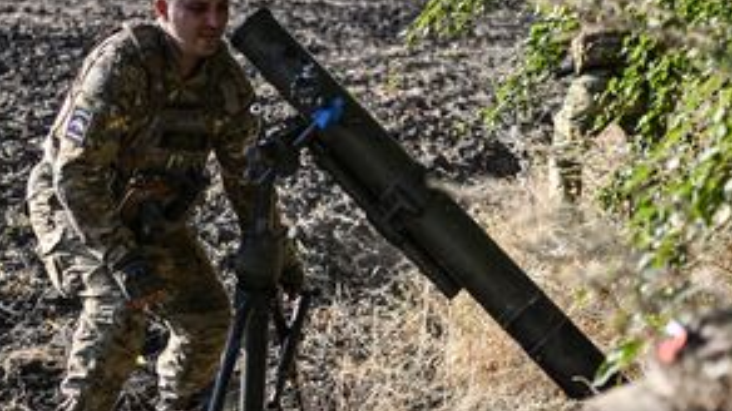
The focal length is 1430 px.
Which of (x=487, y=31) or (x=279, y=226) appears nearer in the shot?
(x=279, y=226)

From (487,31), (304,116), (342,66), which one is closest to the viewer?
(304,116)

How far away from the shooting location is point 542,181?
7.57 meters

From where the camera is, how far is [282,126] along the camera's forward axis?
438 centimetres

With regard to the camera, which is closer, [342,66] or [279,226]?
[279,226]

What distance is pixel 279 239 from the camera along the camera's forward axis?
4.54 m

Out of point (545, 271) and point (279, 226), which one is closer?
point (279, 226)

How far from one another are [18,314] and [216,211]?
1977 mm

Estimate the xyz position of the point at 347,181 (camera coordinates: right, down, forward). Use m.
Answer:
(-0.06, -0.07, 4.47)

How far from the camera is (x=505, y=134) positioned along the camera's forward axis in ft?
34.6

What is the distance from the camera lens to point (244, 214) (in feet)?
16.9

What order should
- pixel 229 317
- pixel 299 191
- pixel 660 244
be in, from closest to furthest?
pixel 660 244
pixel 229 317
pixel 299 191

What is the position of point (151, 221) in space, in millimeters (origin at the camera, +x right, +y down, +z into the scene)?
(-723, 57, 4871)

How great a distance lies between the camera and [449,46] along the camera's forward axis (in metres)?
17.7

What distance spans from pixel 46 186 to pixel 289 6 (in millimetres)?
19228

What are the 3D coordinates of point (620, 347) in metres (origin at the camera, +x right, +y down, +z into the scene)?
(0.53, 0.30, 2.95)

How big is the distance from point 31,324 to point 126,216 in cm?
178

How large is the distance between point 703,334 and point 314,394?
355 centimetres

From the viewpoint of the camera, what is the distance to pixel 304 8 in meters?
23.7

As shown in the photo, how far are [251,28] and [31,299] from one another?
9.51ft

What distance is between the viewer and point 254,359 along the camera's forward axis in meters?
4.40

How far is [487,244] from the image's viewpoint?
446 cm

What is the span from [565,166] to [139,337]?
2.94 meters
